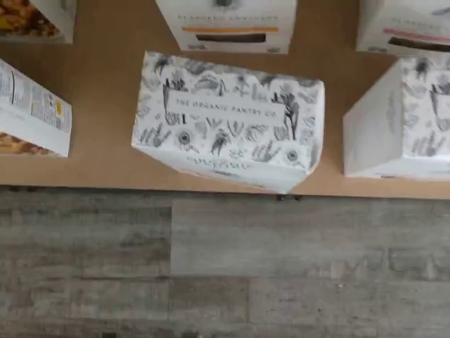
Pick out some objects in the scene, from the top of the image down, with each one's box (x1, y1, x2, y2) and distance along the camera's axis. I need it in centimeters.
- white patterned cardboard box: [357, 0, 450, 58], 39.2 cm
- white patterned cardboard box: [157, 0, 297, 54], 40.1 cm
- white patterned cardboard box: [132, 52, 325, 193], 27.2 cm
- white patterned cardboard box: [344, 58, 450, 180], 27.9 cm
- white patterned cardboard box: [0, 59, 72, 157], 38.8 cm

